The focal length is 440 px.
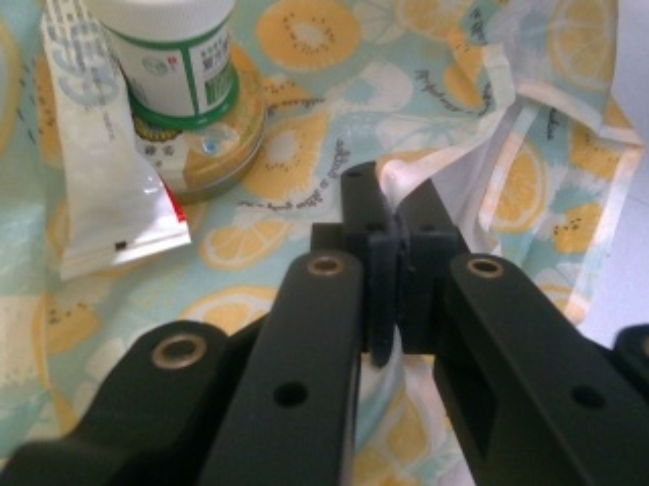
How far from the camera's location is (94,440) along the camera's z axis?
1.82 inches

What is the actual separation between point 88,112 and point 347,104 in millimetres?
106

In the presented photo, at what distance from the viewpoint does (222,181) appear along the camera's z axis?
0.546 ft

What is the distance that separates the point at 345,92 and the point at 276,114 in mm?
34

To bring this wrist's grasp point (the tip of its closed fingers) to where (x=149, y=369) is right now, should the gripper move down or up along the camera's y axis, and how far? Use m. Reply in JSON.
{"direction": "down", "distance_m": 0.021}

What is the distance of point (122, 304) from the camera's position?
0.160 meters

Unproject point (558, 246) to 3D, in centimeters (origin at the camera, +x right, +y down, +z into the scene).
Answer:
(10.0, 0.1, 18.1)

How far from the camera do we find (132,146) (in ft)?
0.453

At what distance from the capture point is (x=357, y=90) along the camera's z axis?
20.4 cm

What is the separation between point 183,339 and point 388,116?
0.530 feet

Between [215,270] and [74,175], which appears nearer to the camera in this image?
[74,175]

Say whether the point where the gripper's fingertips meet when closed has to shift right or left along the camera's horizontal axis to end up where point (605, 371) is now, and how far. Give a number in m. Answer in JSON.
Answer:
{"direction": "right", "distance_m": 0.023}

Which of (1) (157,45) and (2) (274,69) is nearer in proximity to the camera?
(1) (157,45)

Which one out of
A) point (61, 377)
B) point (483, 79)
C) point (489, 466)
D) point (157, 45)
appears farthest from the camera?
point (483, 79)

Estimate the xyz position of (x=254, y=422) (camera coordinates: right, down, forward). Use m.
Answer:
(-0.007, 0.019, 0.047)

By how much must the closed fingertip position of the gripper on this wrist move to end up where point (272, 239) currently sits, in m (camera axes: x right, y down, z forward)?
(-0.031, 0.003, 0.065)

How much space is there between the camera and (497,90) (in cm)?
18.4

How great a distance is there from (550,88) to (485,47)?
34 millimetres

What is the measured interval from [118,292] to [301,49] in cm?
13.4

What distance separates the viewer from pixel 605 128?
7.47 inches

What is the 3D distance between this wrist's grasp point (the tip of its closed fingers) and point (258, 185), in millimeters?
85

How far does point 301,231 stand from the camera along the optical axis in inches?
6.90

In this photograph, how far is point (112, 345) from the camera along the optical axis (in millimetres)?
156

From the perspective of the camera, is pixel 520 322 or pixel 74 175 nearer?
pixel 520 322

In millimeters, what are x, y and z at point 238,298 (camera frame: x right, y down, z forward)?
(-31, 20, 163)

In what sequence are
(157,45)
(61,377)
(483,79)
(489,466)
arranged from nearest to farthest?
(489,466) → (157,45) → (61,377) → (483,79)
